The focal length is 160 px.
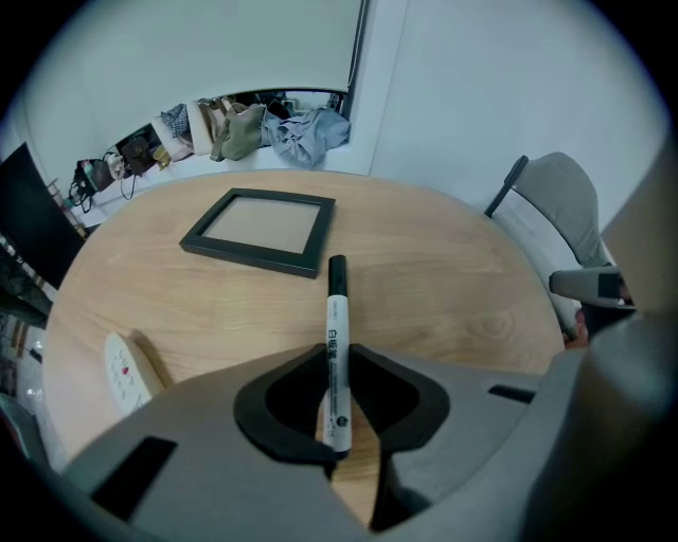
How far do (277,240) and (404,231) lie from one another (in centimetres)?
15.4

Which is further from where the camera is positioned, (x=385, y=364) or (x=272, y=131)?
(x=272, y=131)

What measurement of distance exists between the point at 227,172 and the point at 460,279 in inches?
35.08

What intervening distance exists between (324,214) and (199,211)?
182 millimetres

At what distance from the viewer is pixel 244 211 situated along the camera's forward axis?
0.17 meters

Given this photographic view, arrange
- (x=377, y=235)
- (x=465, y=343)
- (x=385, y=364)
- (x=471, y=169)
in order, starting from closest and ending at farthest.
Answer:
1. (x=385, y=364)
2. (x=465, y=343)
3. (x=377, y=235)
4. (x=471, y=169)

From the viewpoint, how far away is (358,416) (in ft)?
0.32

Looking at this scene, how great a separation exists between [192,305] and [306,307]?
103 mm

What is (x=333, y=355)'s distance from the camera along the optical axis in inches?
4.14

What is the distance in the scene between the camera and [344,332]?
113mm

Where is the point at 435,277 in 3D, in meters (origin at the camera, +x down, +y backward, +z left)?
(0.010, -0.158, -0.106)

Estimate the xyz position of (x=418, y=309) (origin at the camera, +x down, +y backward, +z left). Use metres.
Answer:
(0.038, -0.134, -0.073)

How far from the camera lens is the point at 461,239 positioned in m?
0.21

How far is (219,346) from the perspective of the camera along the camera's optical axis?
96 mm

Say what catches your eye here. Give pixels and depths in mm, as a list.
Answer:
- bench (455, 285): 156 mm

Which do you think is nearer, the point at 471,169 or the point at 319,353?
the point at 319,353

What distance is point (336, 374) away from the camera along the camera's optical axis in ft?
0.33

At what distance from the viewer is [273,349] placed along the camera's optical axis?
0.10 metres
